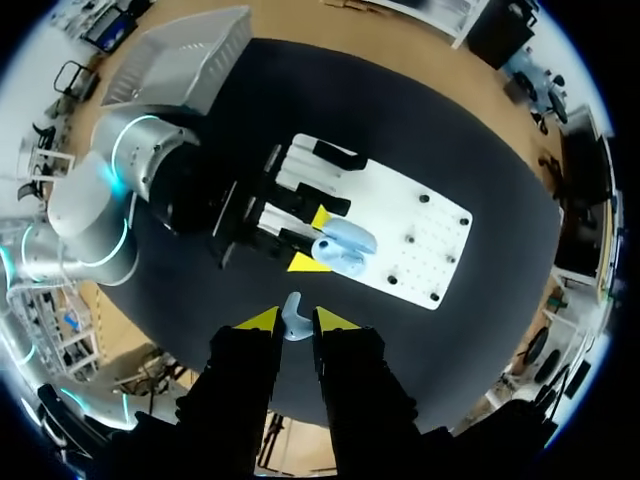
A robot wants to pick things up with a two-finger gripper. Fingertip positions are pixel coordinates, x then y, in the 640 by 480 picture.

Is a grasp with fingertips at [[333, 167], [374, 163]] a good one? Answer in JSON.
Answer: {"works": false, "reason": "slips"}

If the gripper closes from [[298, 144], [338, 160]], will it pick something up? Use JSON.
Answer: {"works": false, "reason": "finger_hits_object"}

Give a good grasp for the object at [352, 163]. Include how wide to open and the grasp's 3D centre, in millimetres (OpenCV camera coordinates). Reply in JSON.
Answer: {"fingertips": [[333, 173], [344, 145]], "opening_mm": 42, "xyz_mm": [42, -96, 262]}

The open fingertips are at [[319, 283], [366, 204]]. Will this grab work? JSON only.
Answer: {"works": true}

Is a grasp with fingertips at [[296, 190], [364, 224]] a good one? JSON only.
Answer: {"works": false, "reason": "finger_hits_object"}

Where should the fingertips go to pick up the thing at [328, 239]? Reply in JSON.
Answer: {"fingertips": [[308, 228], [375, 260]]}

